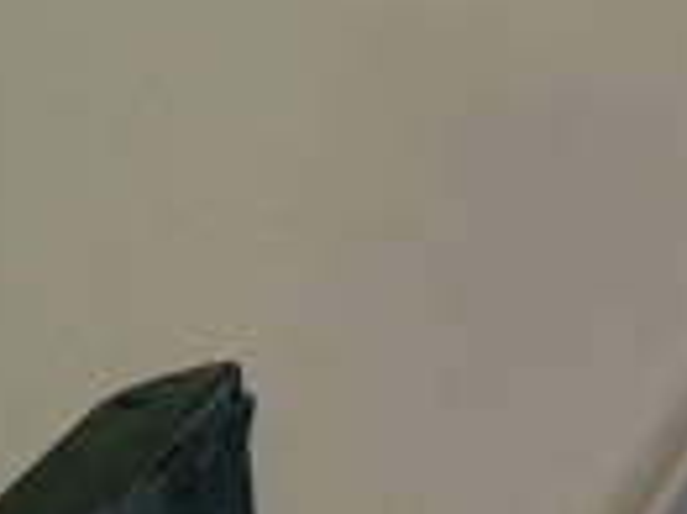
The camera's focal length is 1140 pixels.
the surface at x=217, y=395/the surface at x=647, y=191 closer to camera:
The surface at x=217, y=395.
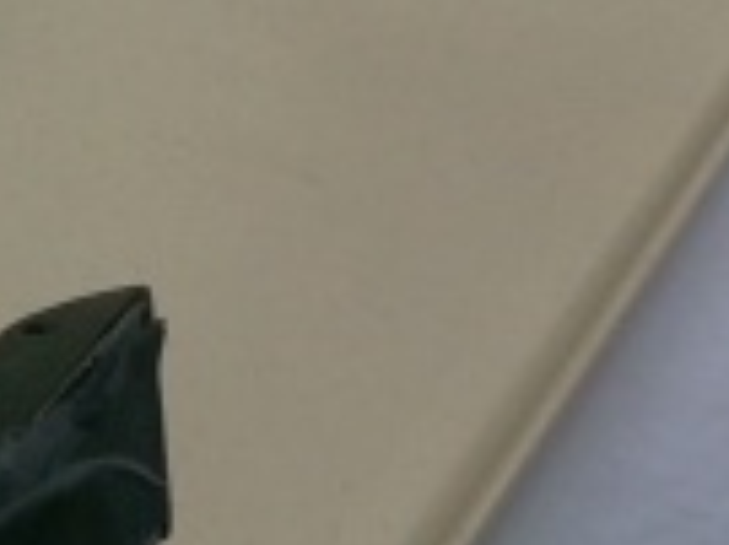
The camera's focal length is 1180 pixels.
the surface at x=467, y=99/the surface at x=45, y=358 closer to camera:
The surface at x=45, y=358.
